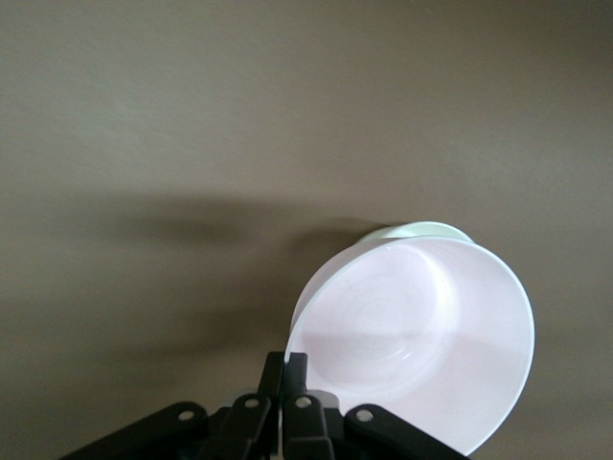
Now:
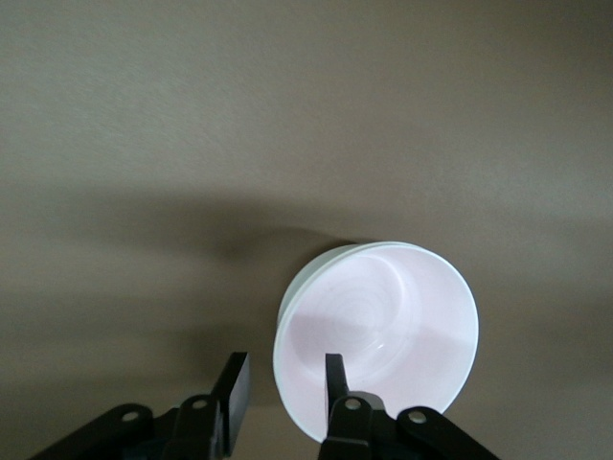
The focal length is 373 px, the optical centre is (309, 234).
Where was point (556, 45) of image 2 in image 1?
[546, 48]
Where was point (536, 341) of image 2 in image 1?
[545, 294]
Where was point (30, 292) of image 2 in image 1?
[155, 280]
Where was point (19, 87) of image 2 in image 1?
[143, 126]
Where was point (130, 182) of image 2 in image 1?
[223, 190]
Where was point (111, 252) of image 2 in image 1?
[211, 245]
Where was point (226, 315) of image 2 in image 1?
[298, 288]
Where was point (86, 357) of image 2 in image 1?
[196, 328]
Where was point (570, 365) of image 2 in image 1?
[575, 313]
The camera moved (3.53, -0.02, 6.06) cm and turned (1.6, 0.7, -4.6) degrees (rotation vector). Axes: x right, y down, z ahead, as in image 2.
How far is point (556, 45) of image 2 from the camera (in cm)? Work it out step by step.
In image 1: (546, 48)
Lens distortion: small
Corrected for the turn = (546, 48) rotated by (-1.6, -0.7, 4.6) degrees = (550, 81)
Parallax in y = 81 - 45 = 36 px
Pixels from centre = 81 - 234 = -153 px
Depth = (focal length × move down - pixels from centre × move ahead) / parallax = (373 × (-0.02) - (-153) × 6.06) / 36 = (-7.46 - (-927.18)) / 36 = 919.72 / 36 = 25.5 cm
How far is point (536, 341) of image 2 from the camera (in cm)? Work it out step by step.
In image 1: (545, 294)
Lens distortion: small
Corrected for the turn = (545, 294) rotated by (-1.6, -0.7, 4.6) degrees = (534, 323)
Parallax in y = 323 - 341 = -18 px
Pixels from centre = 323 - 234 = 89 px
Depth = (focal length × move down - pixels from centre × move ahead) / parallax = (373 × (-0.02) - 89 × 6.06) / (-18) = (-7.46 - 539.34) / (-18) = -546.8 / (-18) = 30.4 cm
